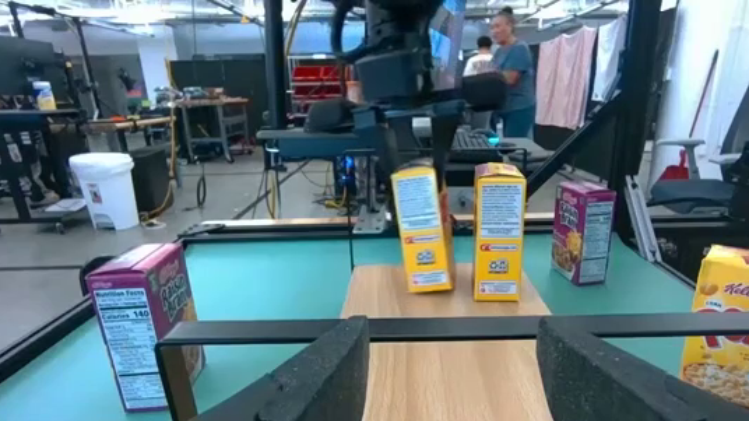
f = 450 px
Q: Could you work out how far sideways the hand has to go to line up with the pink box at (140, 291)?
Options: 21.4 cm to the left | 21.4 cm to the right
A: 21.4 cm to the left
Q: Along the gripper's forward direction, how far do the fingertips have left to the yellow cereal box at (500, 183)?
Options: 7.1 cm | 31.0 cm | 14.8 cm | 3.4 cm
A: 31.0 cm
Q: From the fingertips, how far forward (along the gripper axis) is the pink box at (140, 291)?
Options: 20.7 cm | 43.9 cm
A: 20.7 cm
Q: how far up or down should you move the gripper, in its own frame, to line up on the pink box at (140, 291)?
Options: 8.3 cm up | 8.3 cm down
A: 8.3 cm down
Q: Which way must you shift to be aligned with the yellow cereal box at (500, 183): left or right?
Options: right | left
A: right
